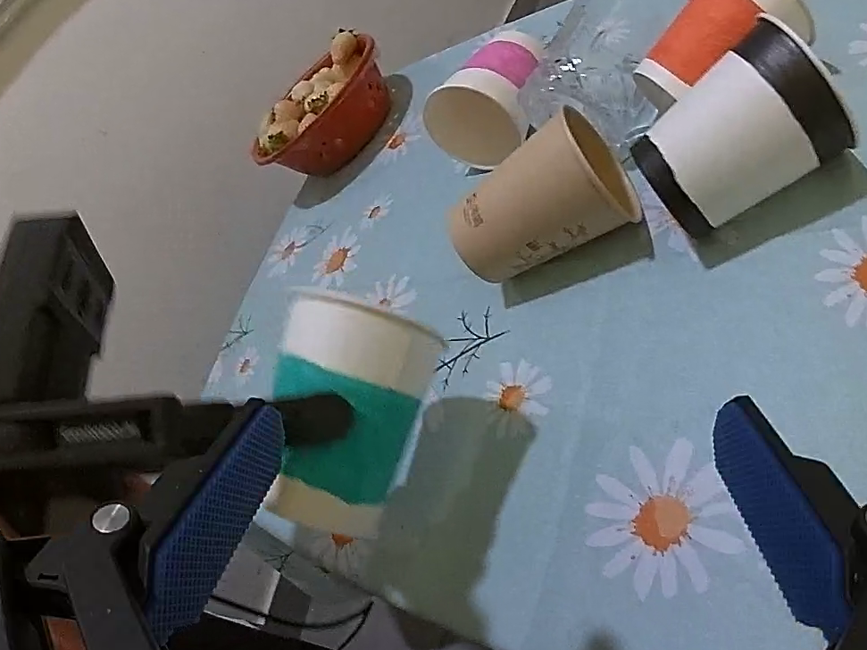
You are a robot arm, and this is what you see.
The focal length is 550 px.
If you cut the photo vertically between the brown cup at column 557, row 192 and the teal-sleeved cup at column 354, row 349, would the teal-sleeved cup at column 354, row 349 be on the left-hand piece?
yes

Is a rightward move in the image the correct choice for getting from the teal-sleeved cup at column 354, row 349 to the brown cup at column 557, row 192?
yes

